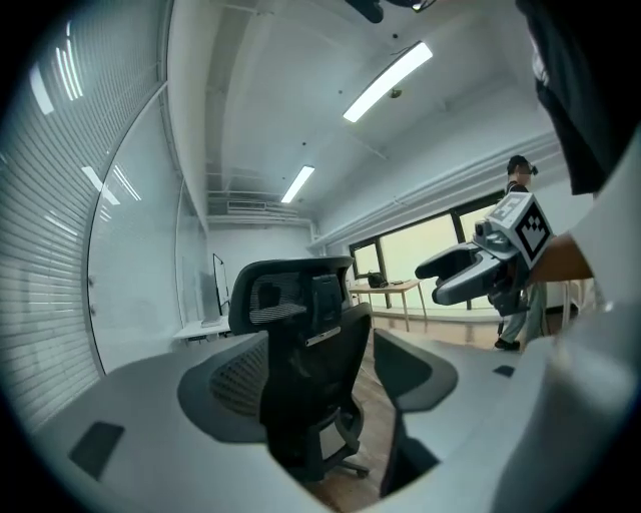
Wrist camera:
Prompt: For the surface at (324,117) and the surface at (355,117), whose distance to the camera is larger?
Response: the surface at (324,117)

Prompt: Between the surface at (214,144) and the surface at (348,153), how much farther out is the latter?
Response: 2.6 feet

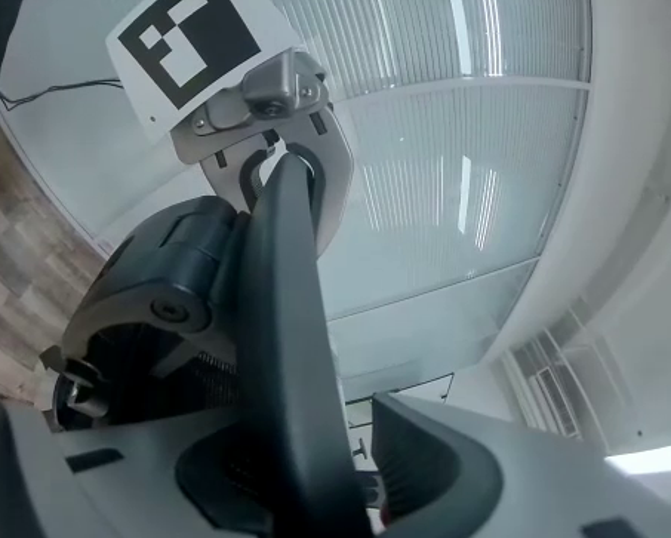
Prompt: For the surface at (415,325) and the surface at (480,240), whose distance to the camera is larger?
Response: the surface at (415,325)

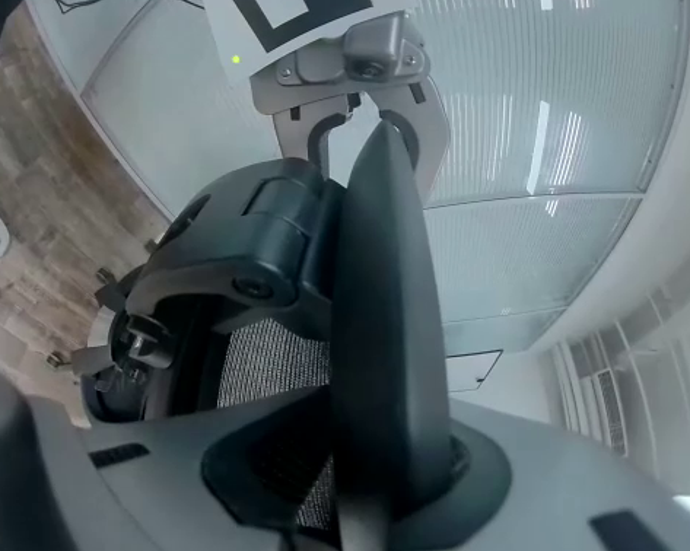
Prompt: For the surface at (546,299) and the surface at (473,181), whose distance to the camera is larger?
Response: the surface at (546,299)

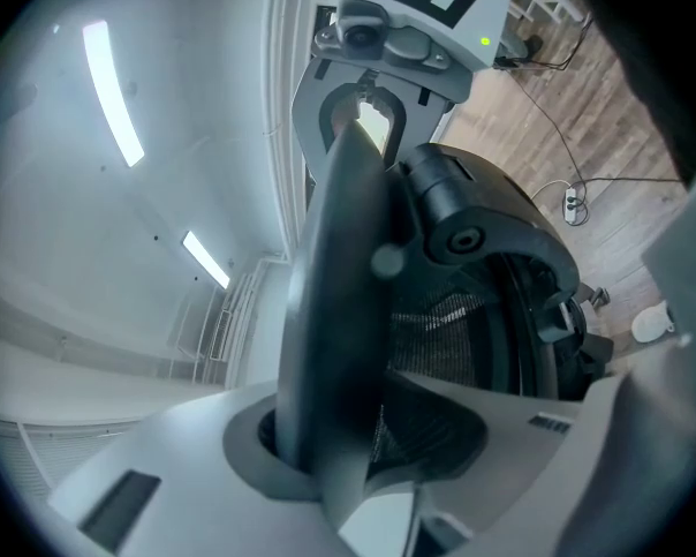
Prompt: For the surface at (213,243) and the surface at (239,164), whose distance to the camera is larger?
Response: the surface at (213,243)

